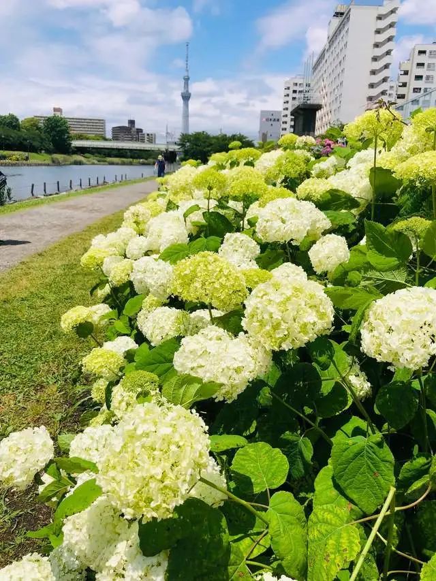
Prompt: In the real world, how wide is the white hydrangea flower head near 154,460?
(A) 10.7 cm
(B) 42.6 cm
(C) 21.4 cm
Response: C

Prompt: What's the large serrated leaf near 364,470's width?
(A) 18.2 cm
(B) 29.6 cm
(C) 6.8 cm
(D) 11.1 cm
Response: D

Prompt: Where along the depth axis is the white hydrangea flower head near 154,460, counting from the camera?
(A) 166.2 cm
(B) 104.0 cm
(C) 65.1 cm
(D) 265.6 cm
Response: B

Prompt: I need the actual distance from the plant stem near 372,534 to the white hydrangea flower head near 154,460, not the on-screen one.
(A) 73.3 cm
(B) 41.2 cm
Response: B

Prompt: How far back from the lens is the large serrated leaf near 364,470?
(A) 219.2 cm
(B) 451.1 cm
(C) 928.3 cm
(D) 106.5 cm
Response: D

